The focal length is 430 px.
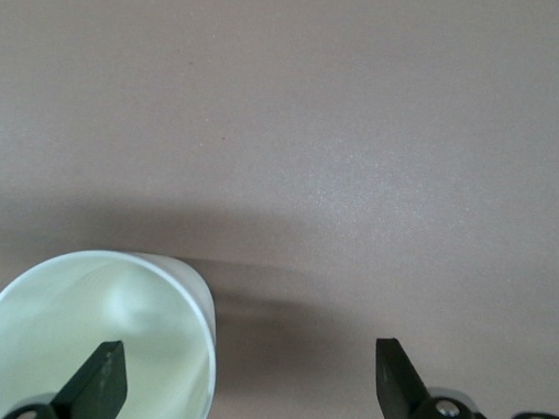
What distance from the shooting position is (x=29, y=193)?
21.2cm

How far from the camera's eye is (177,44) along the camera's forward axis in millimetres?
214

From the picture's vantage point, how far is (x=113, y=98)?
213 mm

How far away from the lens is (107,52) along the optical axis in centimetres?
21.4

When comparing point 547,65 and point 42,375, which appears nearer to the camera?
point 42,375

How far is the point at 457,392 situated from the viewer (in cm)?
21.7

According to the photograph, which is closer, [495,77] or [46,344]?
[46,344]

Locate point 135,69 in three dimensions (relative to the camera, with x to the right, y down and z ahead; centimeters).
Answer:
(-7.3, -7.2, 21.4)

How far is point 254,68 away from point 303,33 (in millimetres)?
31

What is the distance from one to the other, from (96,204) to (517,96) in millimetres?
224

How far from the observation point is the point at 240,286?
21.4 centimetres

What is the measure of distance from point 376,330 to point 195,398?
9.5 centimetres

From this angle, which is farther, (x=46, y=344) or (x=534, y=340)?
(x=534, y=340)

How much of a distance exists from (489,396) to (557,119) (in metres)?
0.147

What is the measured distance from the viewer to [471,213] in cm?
21.8

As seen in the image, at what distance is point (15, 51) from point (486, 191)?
0.827 ft

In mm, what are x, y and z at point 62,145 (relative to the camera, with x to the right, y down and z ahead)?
(-110, -32, 213)

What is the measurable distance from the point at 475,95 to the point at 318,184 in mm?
95

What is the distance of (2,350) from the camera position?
5.71 inches

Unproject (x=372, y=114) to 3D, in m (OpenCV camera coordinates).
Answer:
(0.048, -0.049, 0.217)

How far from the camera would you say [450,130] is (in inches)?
8.57
